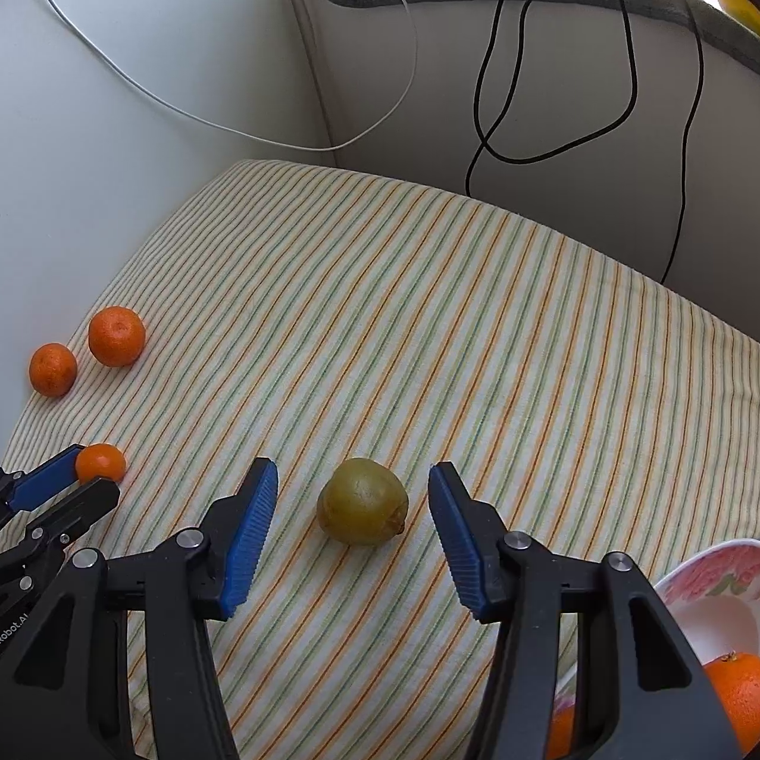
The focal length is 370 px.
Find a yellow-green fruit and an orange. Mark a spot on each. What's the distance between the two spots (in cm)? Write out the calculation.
Yellow-green fruit: at (364, 503), depth ≈ 11.7 cm
Orange: at (116, 331), depth ≈ 18.1 cm
Difference across the image ≈ 15.6 cm
Depth difference = 18.1 - 11.7 = 6.4 cm
Distance = √(difference across the image² + depth difference²) = √(15.6² + 6.4²) = 16.9 cm
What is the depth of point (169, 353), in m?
0.196
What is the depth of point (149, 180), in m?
0.234
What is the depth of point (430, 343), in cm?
16.6
